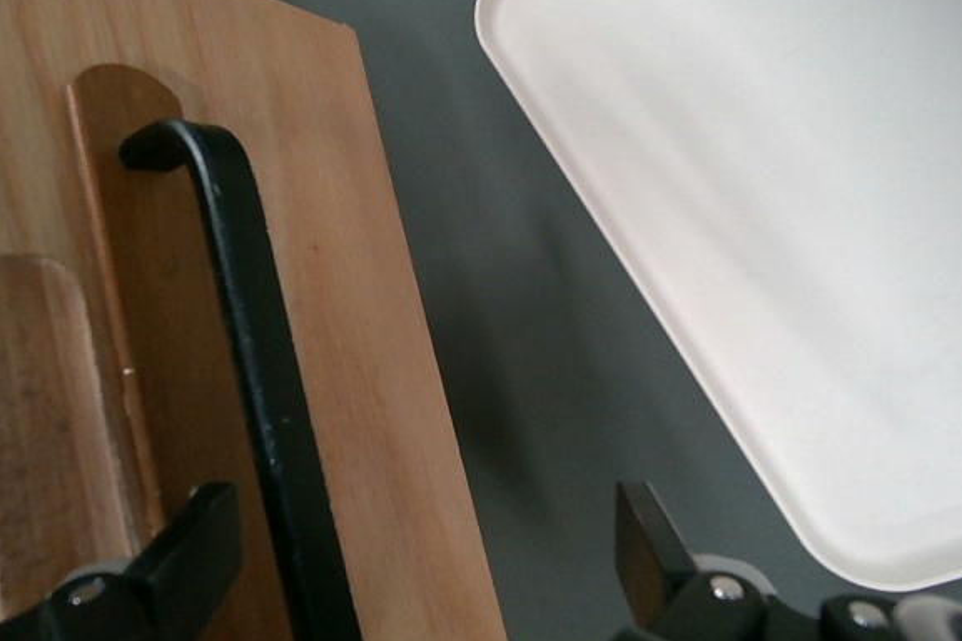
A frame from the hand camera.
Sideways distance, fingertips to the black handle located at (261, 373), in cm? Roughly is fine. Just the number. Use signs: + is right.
-3

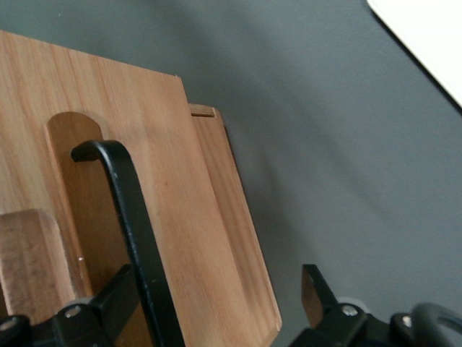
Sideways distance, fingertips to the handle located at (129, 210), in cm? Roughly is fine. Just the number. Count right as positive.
-4

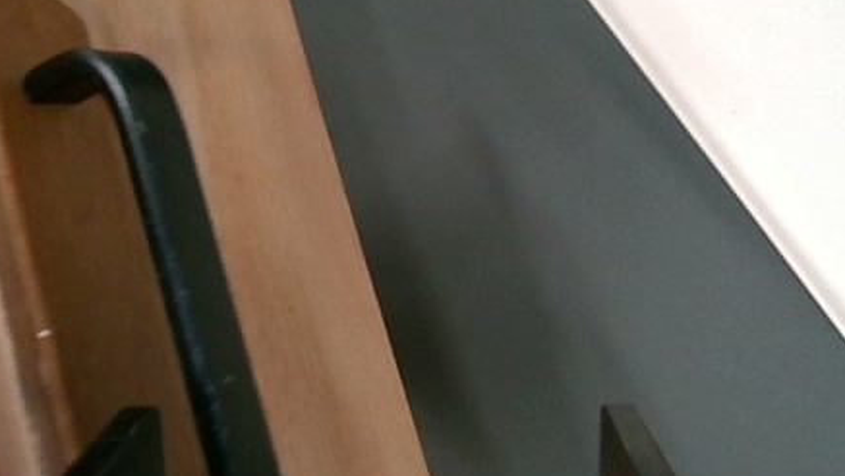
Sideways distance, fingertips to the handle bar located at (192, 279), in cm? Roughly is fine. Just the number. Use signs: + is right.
-4

